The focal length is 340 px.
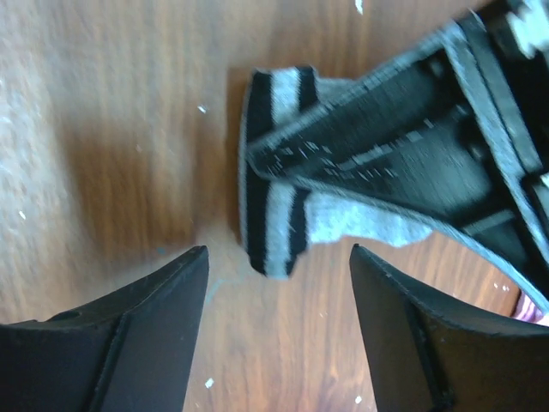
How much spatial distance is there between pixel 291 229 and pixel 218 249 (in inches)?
1.62

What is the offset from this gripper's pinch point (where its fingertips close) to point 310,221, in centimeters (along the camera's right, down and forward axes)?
(1.6, -1.3, 2.2)

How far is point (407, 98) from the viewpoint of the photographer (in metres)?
0.11

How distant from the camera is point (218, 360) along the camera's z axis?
190 mm

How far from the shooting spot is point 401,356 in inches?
3.38

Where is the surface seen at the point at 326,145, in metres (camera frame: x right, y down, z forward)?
(0.016, -0.024, 0.124)

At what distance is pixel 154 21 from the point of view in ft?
0.40

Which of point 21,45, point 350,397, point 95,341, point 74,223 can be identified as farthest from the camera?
point 350,397

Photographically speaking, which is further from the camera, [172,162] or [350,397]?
[350,397]

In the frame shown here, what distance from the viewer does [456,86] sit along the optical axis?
9.6 centimetres

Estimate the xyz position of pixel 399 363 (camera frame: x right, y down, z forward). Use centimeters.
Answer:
(3.1, 4.0, 8.8)

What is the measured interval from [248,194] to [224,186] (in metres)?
0.01

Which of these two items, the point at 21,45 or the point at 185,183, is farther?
the point at 185,183

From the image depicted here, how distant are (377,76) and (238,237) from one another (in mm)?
98

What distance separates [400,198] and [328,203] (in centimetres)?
5.5

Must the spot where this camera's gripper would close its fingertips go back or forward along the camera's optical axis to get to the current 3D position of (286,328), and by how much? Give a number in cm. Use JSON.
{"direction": "forward", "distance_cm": 5.6}

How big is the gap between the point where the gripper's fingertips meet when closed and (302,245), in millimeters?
11

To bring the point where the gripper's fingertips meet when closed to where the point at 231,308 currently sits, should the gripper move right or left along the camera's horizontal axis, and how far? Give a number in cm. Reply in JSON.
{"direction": "left", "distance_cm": 2.6}

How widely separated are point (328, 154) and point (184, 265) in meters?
0.06

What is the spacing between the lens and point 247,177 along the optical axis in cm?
14.5

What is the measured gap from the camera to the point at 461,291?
11.30 inches

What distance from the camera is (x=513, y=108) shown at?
0.09m

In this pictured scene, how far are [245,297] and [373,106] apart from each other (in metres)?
0.12

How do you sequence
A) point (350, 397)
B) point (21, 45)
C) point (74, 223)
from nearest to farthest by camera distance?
point (21, 45), point (74, 223), point (350, 397)

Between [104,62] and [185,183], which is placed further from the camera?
[185,183]

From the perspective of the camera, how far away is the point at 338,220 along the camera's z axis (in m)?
0.18

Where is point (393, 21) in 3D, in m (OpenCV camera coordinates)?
(0.056, -0.095, 0.167)
